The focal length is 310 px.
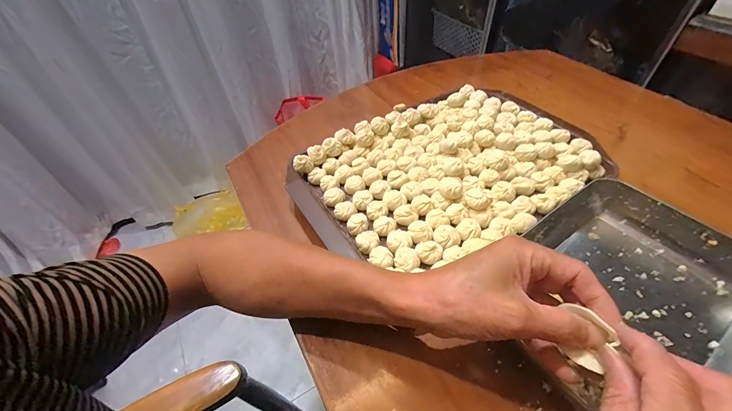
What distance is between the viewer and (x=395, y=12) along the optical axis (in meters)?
1.33

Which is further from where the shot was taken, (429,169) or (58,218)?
(58,218)

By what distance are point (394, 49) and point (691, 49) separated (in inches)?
39.76

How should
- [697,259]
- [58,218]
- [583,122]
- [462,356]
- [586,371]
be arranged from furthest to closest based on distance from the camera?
[58,218] > [583,122] > [697,259] > [462,356] > [586,371]

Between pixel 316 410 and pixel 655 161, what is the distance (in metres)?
1.07

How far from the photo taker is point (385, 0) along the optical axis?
1310 millimetres

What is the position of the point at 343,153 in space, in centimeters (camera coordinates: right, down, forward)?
(-3.4, -7.8, 47.4)

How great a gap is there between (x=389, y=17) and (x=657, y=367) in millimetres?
1497

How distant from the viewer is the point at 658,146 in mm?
485

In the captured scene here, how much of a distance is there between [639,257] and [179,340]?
4.352ft

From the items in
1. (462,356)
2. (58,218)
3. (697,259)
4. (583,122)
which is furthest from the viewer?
(58,218)

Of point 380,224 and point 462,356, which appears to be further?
point 380,224

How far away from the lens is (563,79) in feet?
2.04

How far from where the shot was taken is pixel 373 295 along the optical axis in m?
0.24

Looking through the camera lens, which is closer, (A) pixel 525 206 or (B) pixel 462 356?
(B) pixel 462 356

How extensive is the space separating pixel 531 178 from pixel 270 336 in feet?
3.50

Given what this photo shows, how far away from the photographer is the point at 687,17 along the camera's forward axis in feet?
1.90

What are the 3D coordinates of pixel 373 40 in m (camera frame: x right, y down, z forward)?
(0.036, -0.753, 1.435)

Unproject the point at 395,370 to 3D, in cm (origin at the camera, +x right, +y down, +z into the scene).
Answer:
(2.7, 15.4, 29.3)

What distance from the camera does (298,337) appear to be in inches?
12.59

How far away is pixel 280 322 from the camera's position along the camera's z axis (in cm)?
117.8

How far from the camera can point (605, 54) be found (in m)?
0.83

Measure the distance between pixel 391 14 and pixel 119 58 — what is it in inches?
41.69
